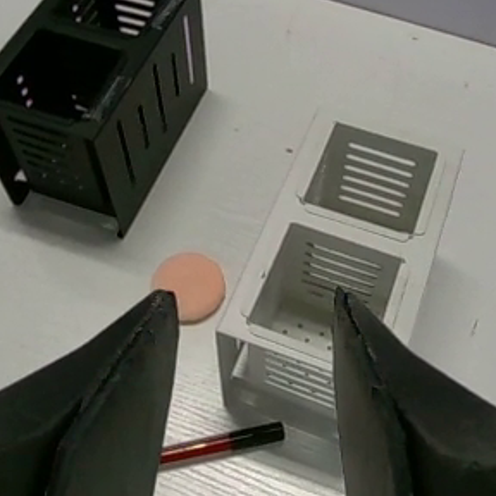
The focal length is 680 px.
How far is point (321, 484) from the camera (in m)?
0.47
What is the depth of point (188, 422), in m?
0.49
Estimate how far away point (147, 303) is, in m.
0.13
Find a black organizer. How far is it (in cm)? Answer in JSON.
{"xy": [81, 52], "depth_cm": 52.5}
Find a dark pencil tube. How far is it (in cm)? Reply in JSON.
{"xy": [269, 434], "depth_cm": 47.3}
